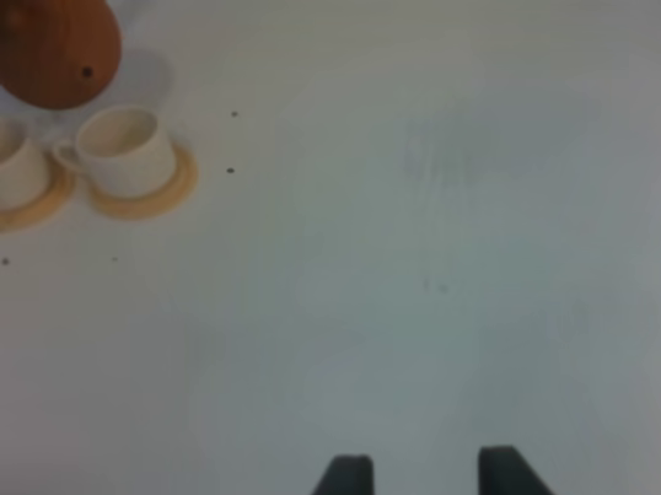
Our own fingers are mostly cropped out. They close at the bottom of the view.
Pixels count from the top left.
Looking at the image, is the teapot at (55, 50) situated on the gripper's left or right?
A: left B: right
A: left

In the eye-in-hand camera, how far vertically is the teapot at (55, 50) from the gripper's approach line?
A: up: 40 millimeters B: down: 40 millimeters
A: up: 40 millimeters

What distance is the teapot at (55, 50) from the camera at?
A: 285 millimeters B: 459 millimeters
B: 459 millimeters

